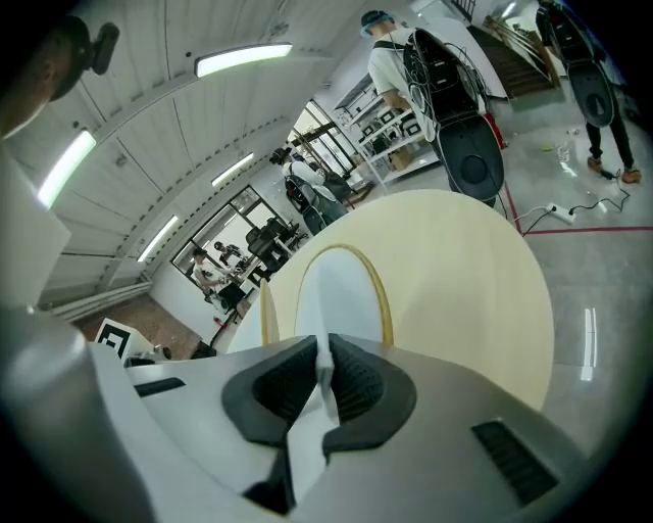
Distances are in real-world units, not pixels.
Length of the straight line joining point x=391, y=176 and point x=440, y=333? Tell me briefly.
~3.27 m

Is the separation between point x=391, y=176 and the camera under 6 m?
yes

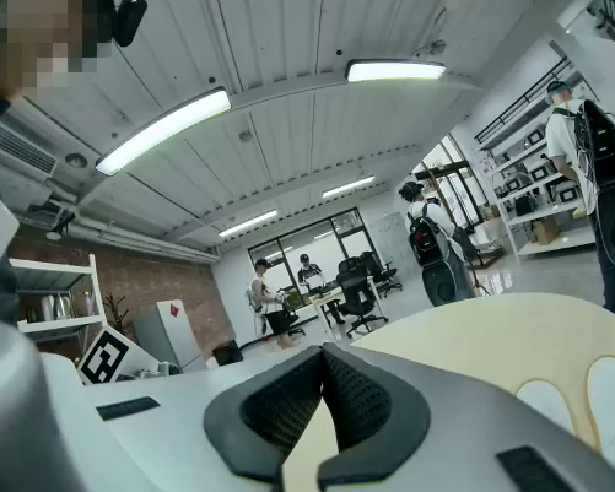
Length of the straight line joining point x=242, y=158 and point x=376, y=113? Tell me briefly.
~2.04 m

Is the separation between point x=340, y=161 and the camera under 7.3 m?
yes

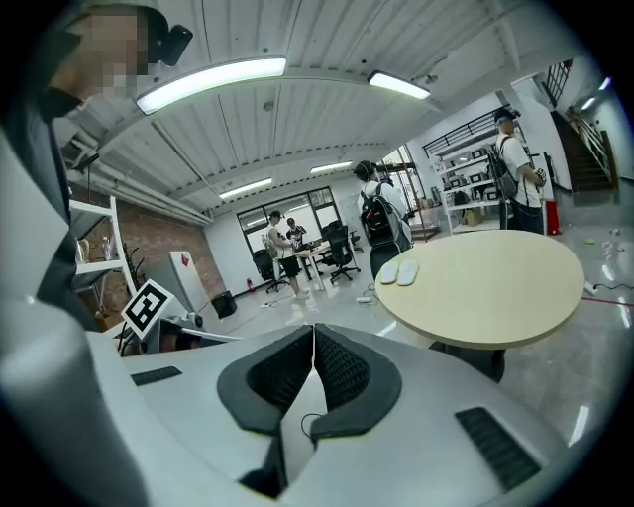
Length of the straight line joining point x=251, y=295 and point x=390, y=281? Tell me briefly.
~4.28 m

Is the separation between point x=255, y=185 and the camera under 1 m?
no

